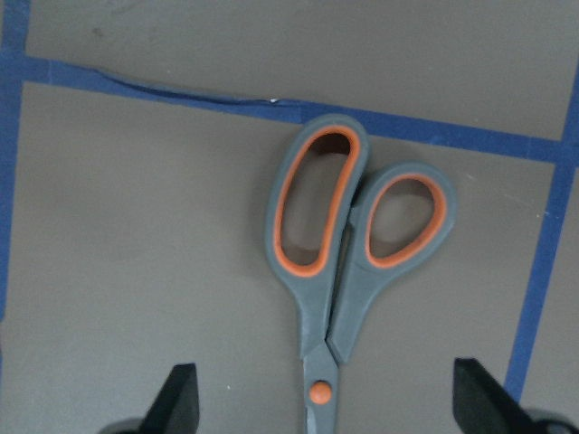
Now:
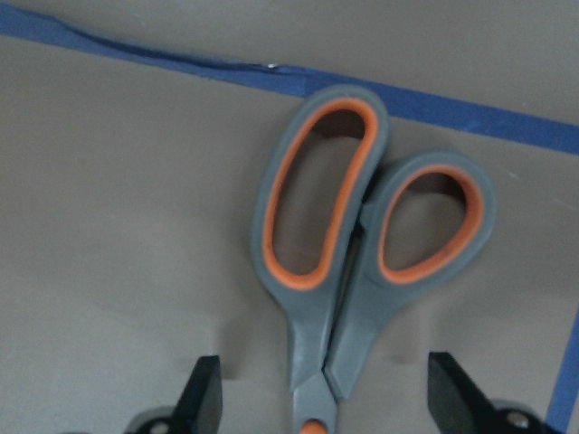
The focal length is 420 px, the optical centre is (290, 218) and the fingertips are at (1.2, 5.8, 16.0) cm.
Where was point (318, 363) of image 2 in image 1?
[322, 335]
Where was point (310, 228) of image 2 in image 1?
[310, 228]
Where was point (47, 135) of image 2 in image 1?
[93, 164]
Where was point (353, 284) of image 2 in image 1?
[346, 270]
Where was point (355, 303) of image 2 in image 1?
[348, 285]
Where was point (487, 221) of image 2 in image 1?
[450, 215]
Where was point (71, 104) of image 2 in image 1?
[113, 138]
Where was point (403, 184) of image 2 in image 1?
[382, 190]
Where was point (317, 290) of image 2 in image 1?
[318, 277]
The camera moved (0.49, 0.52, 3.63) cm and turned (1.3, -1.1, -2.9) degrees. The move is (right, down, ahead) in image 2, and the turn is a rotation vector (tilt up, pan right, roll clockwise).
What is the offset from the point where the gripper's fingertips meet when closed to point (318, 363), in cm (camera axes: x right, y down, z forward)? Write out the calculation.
Same point in image 1: (322, 335)
Lens distortion: small
Corrected for the turn = (322, 335) rotated by (-1.3, 1.1, 2.9) degrees = (324, 347)
Shift in y = 347 − 363 = -16 px
Pixels from centre = 347 − 218 = 129 px
Depth = (focal length × move down − pixels from centre × move ahead) / shift = (420 × 0.52 − 129 × 3.63) / (-16) = (218.4 − 468.27) / (-16) = -249.87 / (-16) = 15.6 cm
Right of the camera = (x − centre x) × depth / focal length = (318 − 290) × 15.6 / 420 = 1.0 cm
Down from the camera = (y − centre y) × depth / focal length = (363 − 218) × 15.6 / 420 = 5.4 cm
From the fingertips = (right, down, depth) − fingertips = (1.0, 5.4, 15.6) − (1.2, 5.8, 16.0) = (-0.2, -0.4, -0.4) cm
Between the fingers? yes
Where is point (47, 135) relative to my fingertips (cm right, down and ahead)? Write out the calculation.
Same point in image 1: (93, 164)
Lens distortion: small
Corrected for the turn = (93, 164) rotated by (-1.3, 1.1, 2.9) degrees = (106, 165)
Shift in x = 106 − 47 = 59 px
Pixels from centre = 106 − 290 = -184 px
Depth = (focal length × move right − pixels from centre × move ahead) / shift = (420 × 0.49 − (-184) × 3.63) / 59 = (205.8 − (-667.92)) / 59 = 873.72 / 59 = 14.8 cm
Right of the camera = (x − centre x) × depth / focal length = (47 − 290) × 14.8 / 420 = -8.6 cm
Down from the camera = (y − centre y) × depth / focal length = (135 − 218) × 14.8 / 420 = -2.9 cm
From the fingertips = (right, down, depth) − fingertips = (-8.6, -2.9, 14.8) − (1.2, 5.8, 16.0) = (-9.8, -8.7, -1.2) cm
Between the fingers? no
